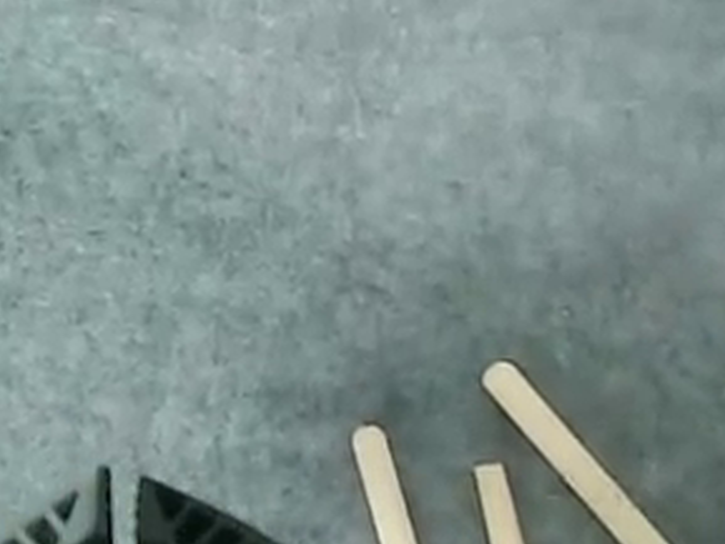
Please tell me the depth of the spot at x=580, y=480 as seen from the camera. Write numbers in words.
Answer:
Nineteen centimetres
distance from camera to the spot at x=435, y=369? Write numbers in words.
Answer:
Nineteen centimetres
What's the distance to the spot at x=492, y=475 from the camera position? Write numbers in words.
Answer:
Nineteen centimetres
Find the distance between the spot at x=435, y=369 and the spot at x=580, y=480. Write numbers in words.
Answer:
Three centimetres
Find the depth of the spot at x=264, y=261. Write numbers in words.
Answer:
Nineteen centimetres
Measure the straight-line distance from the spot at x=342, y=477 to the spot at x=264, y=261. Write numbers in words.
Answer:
Four centimetres
